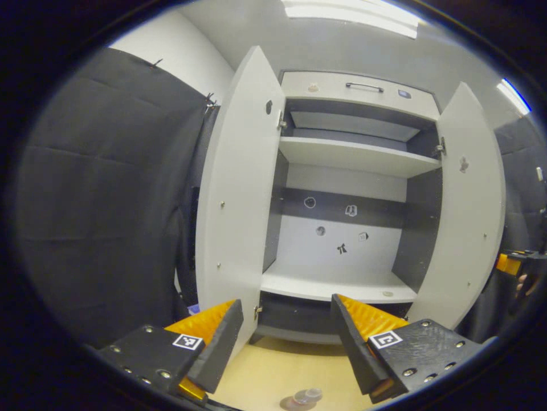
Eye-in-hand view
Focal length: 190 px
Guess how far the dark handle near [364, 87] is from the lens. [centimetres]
40.4 centimetres from the camera.
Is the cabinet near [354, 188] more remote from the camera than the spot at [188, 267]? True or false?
false
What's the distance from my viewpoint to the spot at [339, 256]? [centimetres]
67.9 centimetres.
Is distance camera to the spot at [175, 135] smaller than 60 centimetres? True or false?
false
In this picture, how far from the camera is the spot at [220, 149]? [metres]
It's roughly 0.225 metres from the lens.
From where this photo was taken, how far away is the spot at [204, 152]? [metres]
It's 1.110 metres away.
